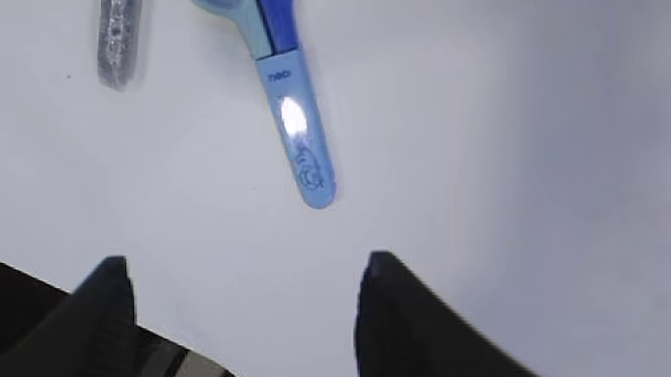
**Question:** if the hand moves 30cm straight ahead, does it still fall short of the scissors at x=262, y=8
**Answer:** No.

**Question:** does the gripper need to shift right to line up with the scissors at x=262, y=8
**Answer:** Yes.

